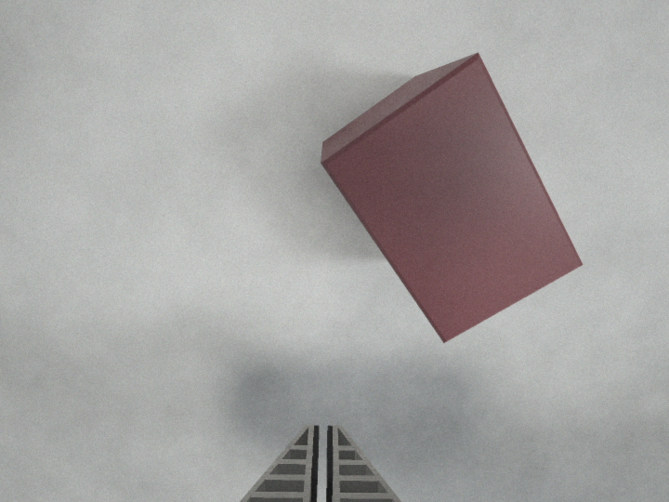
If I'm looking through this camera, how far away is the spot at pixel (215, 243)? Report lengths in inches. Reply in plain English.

The camera depth at the spot at pixel (215, 243) is 7.3 in.

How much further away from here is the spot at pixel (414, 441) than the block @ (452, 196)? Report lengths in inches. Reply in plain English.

The spot at pixel (414, 441) sits deeper in the scene than the block @ (452, 196), by 4.9 in.

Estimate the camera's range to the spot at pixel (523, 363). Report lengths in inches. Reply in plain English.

In camera coordinates, the spot at pixel (523, 363) has a depth of 8.3 in.

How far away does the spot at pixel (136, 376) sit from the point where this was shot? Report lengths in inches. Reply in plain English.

From the lens, the spot at pixel (136, 376) is about 8.2 in away.

